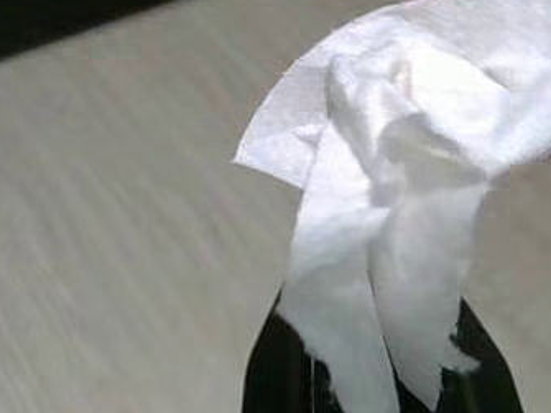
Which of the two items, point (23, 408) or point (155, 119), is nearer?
point (23, 408)

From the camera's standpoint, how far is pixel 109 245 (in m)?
0.94

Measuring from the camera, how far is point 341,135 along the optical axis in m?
0.08

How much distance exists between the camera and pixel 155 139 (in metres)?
1.04

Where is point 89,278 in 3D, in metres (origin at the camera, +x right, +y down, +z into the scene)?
(-0.246, 0.094, 0.913)

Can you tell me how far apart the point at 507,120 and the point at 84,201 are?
3.112 ft

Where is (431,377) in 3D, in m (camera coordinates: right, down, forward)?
(0.017, 0.018, 0.073)

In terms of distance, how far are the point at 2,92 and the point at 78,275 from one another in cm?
35.8

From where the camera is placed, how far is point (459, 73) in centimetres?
7.4

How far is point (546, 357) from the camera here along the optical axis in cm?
90.3

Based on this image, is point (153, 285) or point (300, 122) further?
point (153, 285)

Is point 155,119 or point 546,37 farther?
point 155,119

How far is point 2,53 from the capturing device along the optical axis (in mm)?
1073

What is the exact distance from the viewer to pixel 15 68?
1.10m

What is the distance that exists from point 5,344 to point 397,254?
2.853 feet

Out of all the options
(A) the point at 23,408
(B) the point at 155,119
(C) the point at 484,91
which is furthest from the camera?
(B) the point at 155,119

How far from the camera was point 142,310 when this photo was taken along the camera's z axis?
897mm

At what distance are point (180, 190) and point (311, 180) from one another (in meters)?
0.93

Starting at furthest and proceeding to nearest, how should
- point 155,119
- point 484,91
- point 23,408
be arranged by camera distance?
point 155,119 > point 23,408 > point 484,91

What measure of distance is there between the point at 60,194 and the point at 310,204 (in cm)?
95.1

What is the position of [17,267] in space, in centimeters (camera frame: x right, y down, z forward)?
(-34.1, 7.8, 91.1)

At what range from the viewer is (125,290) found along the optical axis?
910 millimetres

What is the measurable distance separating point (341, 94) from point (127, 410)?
0.81 meters
